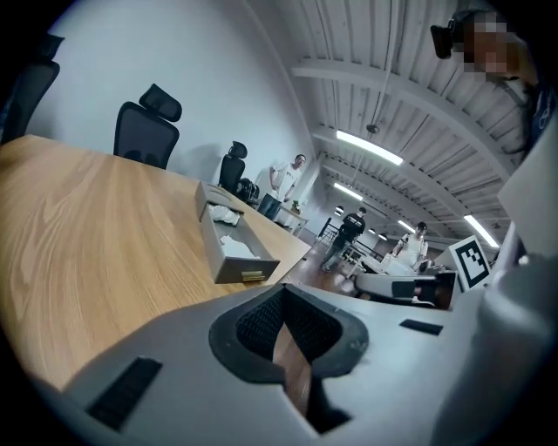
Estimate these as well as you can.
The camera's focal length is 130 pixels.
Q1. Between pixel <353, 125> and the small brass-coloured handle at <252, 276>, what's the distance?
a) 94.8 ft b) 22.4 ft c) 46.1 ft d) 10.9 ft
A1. d) 10.9 ft

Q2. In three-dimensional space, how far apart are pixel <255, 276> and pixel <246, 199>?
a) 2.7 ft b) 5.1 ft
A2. b) 5.1 ft

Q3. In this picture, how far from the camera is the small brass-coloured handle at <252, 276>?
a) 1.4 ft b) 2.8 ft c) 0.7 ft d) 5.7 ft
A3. c) 0.7 ft

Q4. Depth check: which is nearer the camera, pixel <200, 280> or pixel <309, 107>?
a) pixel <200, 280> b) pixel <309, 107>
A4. a) pixel <200, 280>

